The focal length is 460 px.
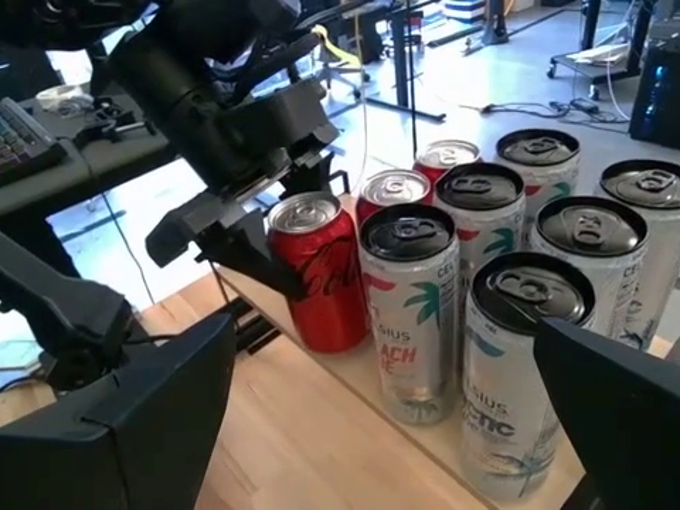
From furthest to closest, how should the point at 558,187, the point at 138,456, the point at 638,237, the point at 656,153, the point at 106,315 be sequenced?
1. the point at 656,153
2. the point at 106,315
3. the point at 558,187
4. the point at 638,237
5. the point at 138,456

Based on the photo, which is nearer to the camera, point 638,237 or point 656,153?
point 638,237

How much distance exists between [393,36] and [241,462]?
3.018 metres

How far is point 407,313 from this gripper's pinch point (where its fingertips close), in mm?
152

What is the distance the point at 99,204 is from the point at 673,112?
10.970ft

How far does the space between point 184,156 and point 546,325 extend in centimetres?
28.1

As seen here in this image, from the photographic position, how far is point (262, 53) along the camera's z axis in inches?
12.39

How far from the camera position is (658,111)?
2406 mm

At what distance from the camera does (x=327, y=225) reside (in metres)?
0.329

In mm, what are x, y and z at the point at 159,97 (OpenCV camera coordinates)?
(-119, -104, 305)

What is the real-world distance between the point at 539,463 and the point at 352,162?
8.698ft

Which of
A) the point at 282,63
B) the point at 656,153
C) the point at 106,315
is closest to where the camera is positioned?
the point at 282,63

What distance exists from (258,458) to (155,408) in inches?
18.29

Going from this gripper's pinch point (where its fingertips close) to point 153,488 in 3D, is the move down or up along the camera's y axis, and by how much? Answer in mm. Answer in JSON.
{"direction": "down", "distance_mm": 17}

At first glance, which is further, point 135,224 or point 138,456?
point 135,224

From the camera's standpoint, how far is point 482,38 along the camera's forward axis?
171.71 inches

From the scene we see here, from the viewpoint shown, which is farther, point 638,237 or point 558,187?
point 558,187

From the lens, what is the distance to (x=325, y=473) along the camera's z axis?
1.520 ft

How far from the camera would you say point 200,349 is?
0.086 m

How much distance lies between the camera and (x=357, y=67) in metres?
3.613

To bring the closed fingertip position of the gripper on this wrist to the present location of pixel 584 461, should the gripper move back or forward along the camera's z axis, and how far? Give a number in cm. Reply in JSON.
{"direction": "back", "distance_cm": 2.1}

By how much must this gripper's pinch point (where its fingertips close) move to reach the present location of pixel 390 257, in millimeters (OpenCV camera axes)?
(13, -17, 135)

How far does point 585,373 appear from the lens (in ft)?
0.285

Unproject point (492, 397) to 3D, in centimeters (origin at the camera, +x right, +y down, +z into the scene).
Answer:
(7.5, 7.0, 22.2)

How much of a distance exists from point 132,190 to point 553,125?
2.712 metres

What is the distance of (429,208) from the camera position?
0.272 metres

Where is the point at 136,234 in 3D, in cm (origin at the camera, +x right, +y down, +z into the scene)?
(-111.9, -11.4, 255.7)
